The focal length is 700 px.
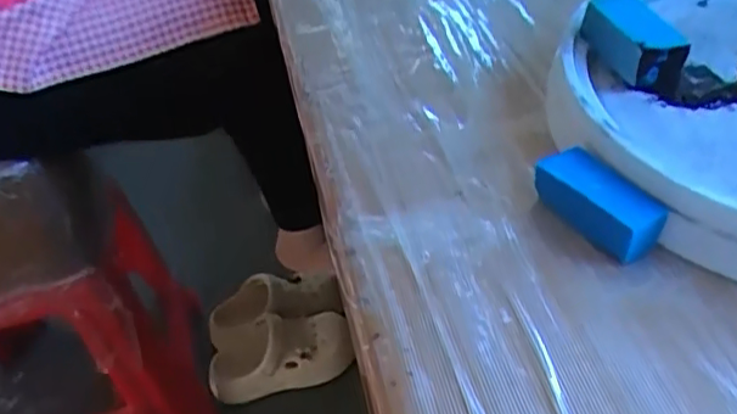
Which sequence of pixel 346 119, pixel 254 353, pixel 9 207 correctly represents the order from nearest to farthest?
pixel 346 119 < pixel 9 207 < pixel 254 353

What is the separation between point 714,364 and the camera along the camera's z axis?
294mm

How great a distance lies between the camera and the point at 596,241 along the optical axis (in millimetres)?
346

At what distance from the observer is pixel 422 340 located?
12.37 inches

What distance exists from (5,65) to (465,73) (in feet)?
1.593

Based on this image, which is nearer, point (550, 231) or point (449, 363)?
point (449, 363)

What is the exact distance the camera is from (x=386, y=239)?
0.361 metres

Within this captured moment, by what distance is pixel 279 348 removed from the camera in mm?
1174

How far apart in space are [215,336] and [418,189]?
3.215 ft

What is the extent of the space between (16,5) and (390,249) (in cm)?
53.0

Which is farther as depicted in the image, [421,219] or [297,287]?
[297,287]

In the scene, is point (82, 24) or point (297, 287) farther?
point (297, 287)

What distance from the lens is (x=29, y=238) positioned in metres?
0.838

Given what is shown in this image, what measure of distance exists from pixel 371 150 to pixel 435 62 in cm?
9.1

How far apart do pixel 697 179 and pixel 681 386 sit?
10.3cm

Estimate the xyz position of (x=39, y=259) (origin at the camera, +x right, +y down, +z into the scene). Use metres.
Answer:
(-0.407, 0.066, 0.862)

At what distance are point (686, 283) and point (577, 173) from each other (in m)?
0.073

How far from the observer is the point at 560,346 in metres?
0.306

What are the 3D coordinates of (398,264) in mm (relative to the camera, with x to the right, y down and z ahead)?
(15, 29, 347)

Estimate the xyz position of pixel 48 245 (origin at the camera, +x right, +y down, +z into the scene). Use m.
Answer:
(-0.393, 0.047, 0.853)

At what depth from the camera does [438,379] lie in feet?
0.985

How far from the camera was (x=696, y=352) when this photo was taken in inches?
11.77

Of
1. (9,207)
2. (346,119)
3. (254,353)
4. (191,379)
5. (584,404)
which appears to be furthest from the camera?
(254,353)
